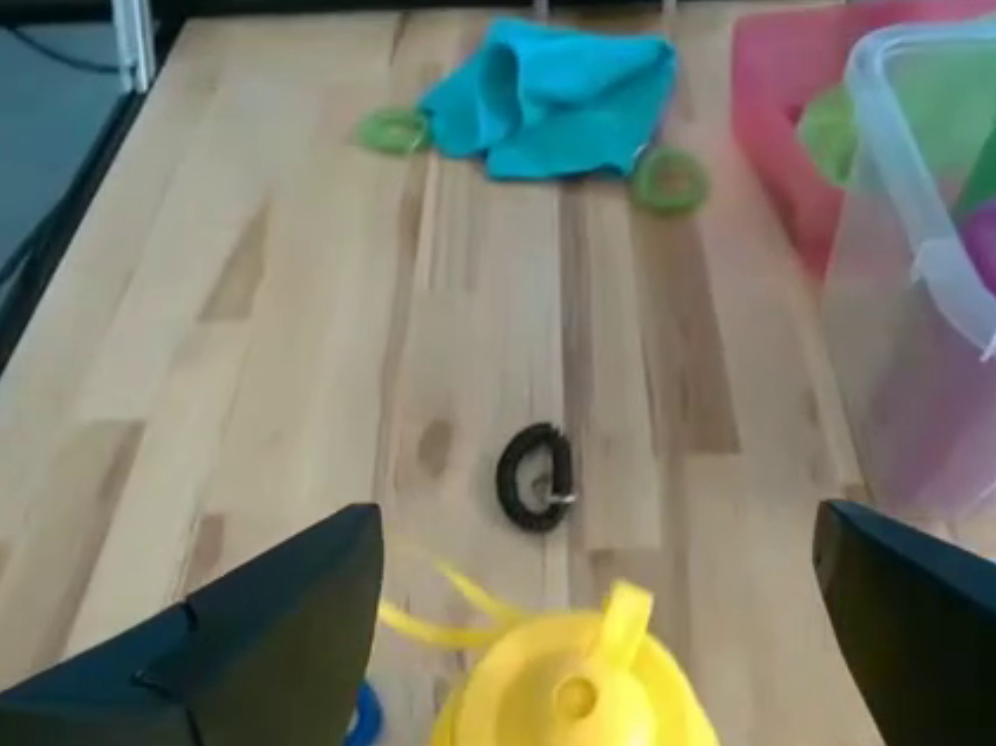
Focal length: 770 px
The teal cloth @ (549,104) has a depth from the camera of 0.526 metres.
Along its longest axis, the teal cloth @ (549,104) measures 0.165 metres.
